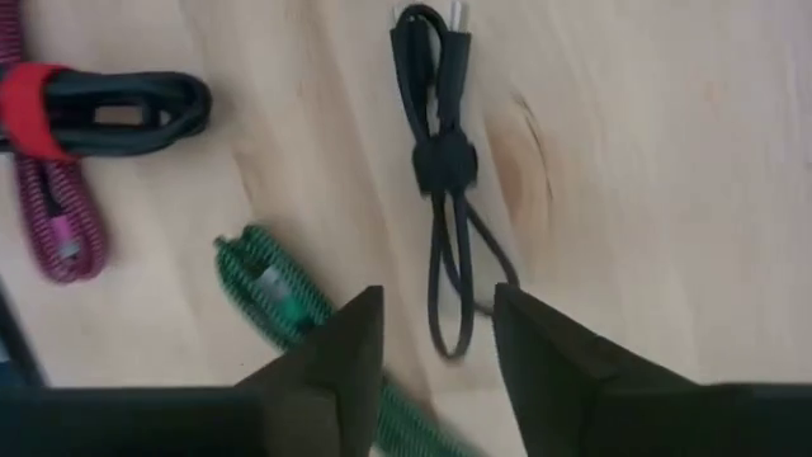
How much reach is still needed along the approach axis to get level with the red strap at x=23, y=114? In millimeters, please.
43 millimeters
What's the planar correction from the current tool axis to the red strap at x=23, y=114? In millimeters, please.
135 millimeters left, then 44 millimeters up
